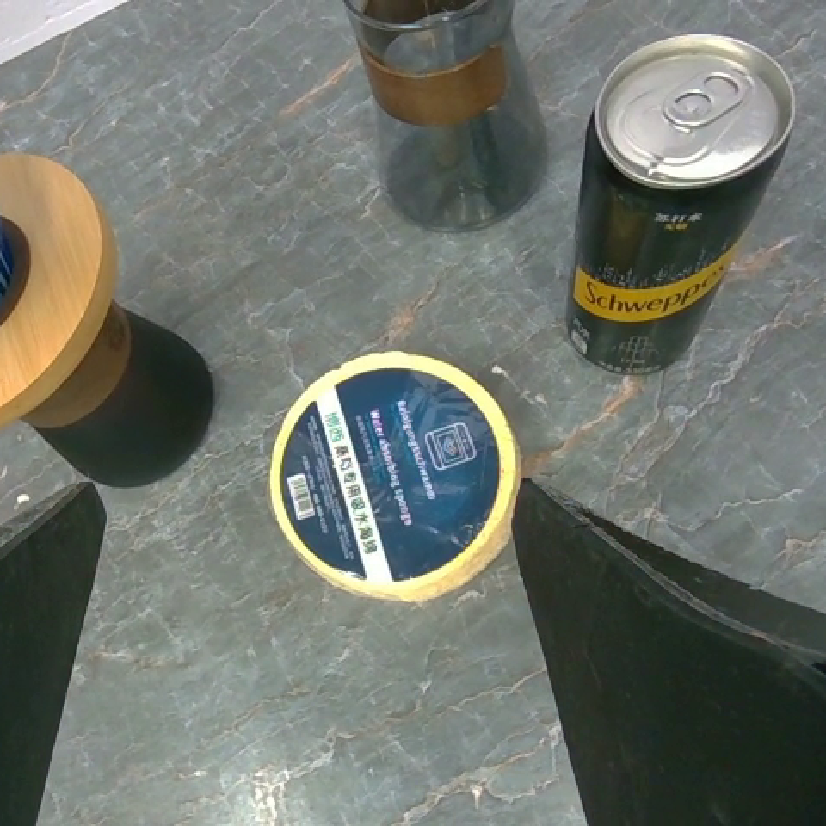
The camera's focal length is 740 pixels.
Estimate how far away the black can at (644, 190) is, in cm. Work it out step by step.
Actual size ≈ 5.5 cm
Edges: (584, 162), (741, 237)
Size in pixels = √((741 − 584)² + (237 − 162)²) = 174 px
Distance from the camera = focal length × actual size / size in pixels = 740 × 5.5 / 174 = 23.4 cm
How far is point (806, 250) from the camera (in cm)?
33.7
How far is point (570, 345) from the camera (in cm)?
35.5
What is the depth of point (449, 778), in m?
0.305
